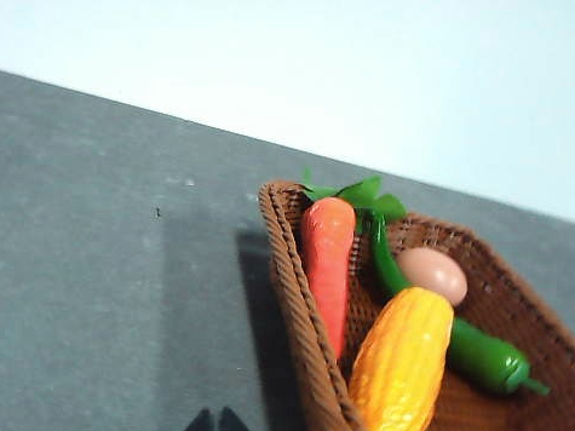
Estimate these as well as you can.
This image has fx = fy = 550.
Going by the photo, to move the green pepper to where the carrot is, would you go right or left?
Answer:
left
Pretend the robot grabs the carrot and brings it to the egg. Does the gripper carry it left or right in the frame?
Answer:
right
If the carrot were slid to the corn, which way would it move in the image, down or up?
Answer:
down
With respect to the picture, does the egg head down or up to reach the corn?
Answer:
down
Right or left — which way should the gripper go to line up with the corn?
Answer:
right
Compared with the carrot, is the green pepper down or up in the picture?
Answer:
down
